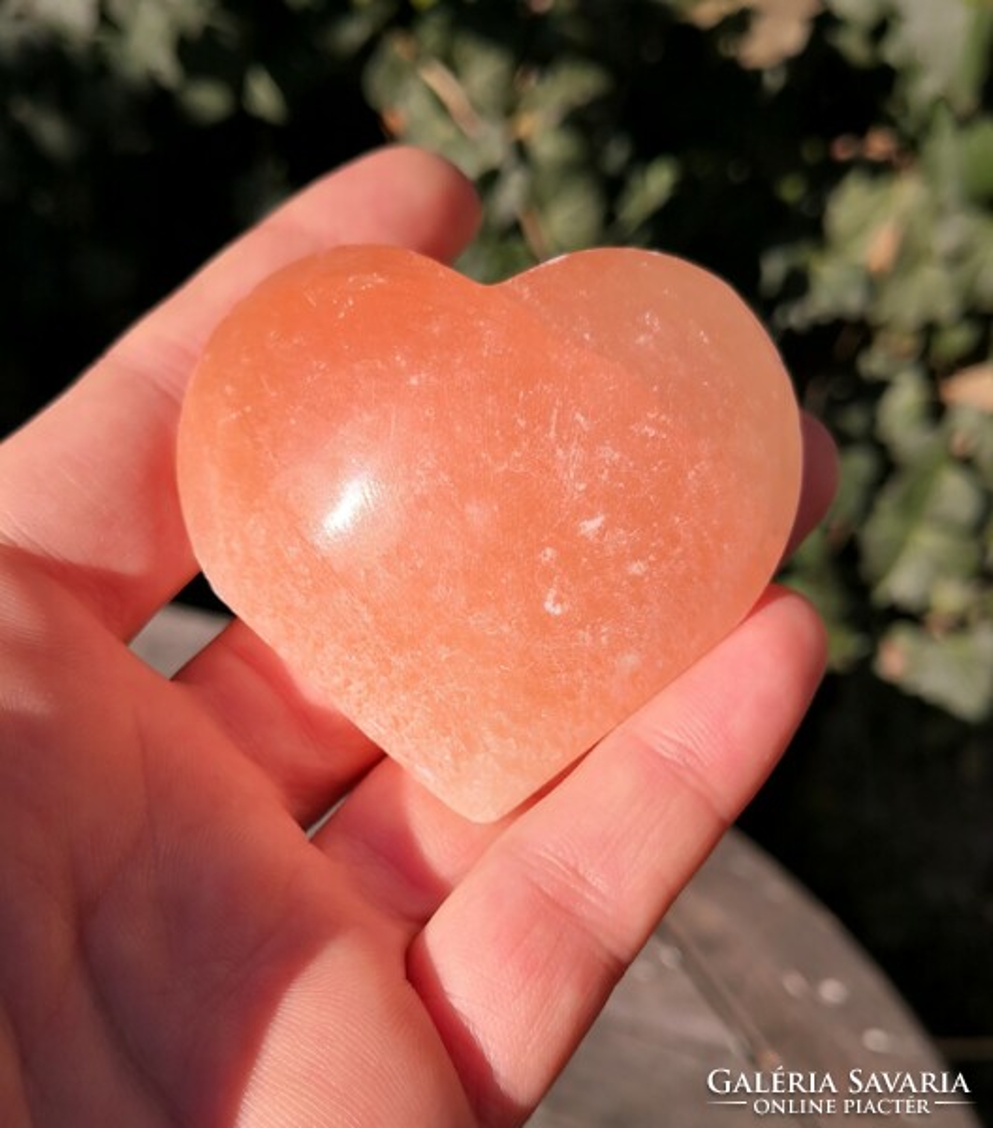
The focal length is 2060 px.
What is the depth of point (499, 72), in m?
0.265
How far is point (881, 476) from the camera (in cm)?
29.2
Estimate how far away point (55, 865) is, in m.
0.213
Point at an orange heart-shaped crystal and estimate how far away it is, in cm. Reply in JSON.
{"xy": [489, 495], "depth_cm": 22.7}
